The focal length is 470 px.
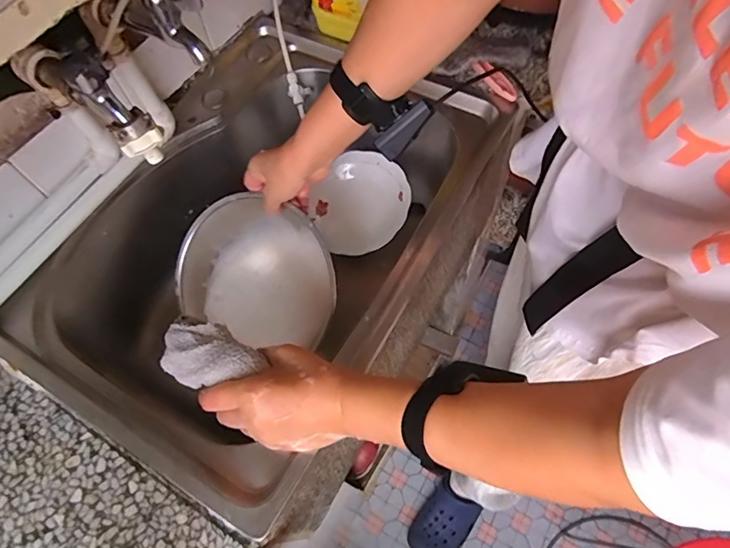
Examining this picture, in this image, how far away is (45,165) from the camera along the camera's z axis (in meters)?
0.530

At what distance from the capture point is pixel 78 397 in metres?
0.469

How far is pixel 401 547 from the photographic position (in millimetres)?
1091

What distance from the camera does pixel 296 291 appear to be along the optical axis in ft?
2.285

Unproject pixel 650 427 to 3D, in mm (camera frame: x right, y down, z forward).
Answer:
(131, 70, 212)

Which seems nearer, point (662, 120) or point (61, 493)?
point (662, 120)

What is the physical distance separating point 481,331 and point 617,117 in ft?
3.613

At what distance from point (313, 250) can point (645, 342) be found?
0.442 m

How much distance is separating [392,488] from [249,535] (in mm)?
805

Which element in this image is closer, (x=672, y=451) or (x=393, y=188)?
(x=672, y=451)

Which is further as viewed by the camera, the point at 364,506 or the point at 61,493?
the point at 364,506

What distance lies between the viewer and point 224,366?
0.417 meters

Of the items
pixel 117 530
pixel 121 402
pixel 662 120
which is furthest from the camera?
pixel 121 402

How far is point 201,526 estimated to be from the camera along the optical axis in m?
0.417

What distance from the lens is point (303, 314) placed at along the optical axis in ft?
2.280

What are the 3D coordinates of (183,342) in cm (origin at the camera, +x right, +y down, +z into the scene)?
(-16.5, 6.2, 42.6)

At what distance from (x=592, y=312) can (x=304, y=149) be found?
1.094 ft

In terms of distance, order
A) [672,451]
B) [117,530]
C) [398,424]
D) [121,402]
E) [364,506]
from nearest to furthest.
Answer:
[672,451] → [398,424] → [117,530] → [121,402] → [364,506]

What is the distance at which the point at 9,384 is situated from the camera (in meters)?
0.483

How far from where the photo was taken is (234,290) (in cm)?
69.1

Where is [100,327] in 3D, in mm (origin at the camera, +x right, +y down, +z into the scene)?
(-370, 76, 658)

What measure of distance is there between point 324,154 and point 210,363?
0.252 meters

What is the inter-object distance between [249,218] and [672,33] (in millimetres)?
545
